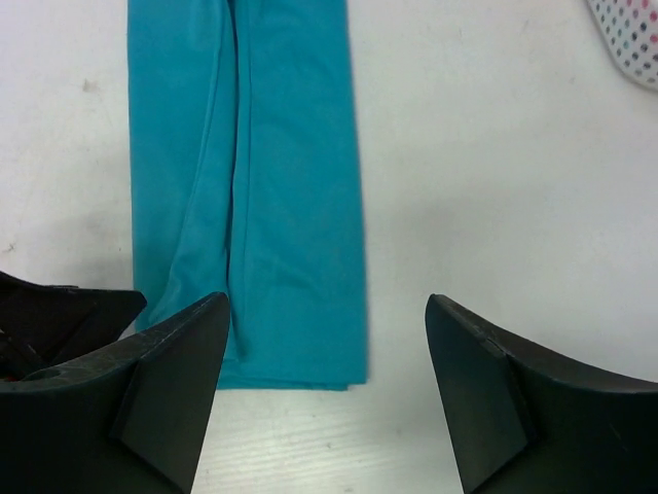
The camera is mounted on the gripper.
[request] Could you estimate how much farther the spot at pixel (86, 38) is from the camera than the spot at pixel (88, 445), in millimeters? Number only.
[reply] 341
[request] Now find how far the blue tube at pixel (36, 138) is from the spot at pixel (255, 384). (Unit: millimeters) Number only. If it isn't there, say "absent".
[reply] absent
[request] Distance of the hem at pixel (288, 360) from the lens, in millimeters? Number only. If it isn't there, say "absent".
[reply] 313
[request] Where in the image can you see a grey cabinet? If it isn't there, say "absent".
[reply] absent
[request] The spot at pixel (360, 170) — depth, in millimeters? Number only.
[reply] 344
